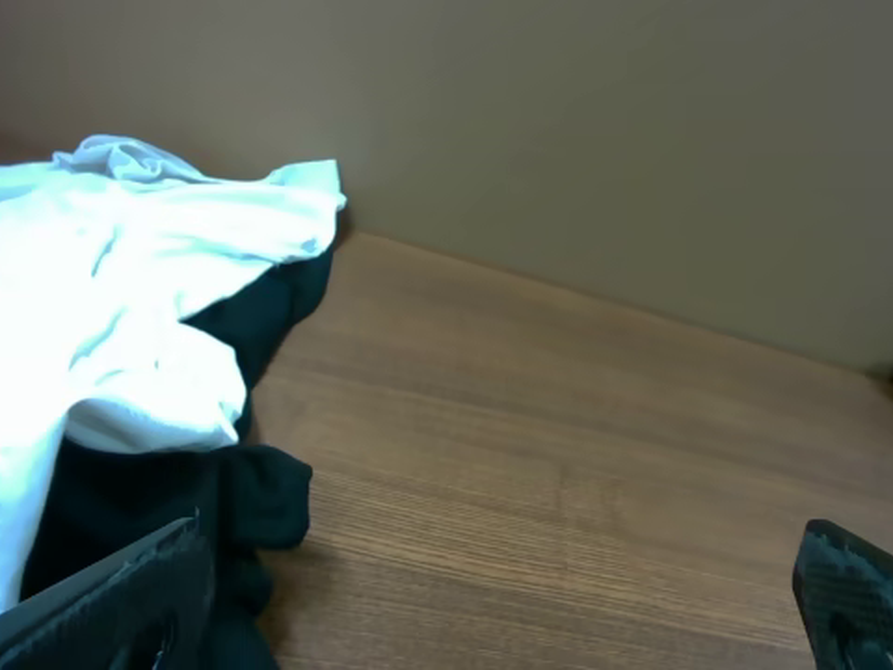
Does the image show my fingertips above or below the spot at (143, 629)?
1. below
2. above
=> 2. above
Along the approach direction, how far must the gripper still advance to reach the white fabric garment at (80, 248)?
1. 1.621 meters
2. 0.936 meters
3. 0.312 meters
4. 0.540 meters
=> 3. 0.312 meters
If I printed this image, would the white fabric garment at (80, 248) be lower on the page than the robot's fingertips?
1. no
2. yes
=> 1. no
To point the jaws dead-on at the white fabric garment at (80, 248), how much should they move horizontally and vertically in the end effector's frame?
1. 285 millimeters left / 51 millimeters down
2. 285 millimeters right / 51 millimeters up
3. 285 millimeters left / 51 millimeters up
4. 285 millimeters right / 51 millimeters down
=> 1. 285 millimeters left / 51 millimeters down
